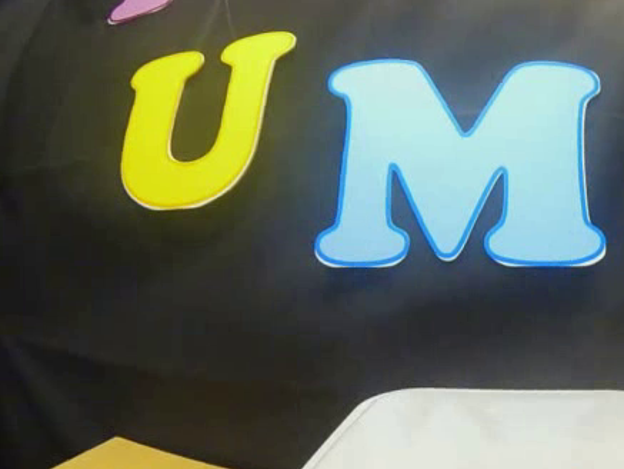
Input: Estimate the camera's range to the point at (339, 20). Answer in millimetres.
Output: 616 mm
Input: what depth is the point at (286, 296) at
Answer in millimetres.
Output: 591 mm
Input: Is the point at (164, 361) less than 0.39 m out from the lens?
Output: no
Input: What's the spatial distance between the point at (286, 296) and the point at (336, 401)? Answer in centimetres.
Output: 16.3 cm
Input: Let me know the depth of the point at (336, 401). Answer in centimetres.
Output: 56.1 cm
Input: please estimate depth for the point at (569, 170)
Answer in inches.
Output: 18.5 in
